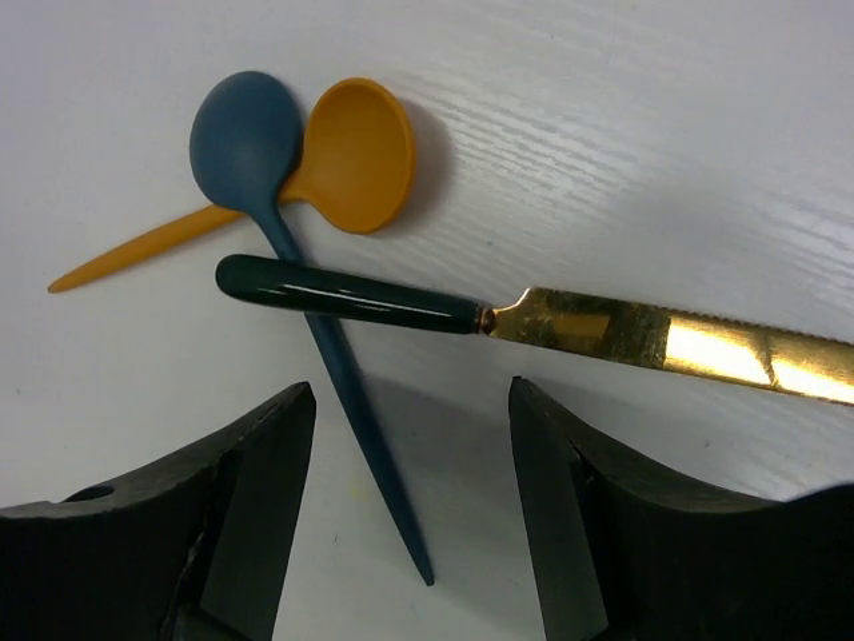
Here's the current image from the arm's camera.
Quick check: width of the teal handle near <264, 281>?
approximately 0.012 m
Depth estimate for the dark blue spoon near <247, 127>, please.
approximately 0.157 m
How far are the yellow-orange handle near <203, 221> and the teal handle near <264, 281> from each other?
approximately 0.040 m
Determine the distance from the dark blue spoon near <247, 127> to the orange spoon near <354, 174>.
approximately 0.037 m
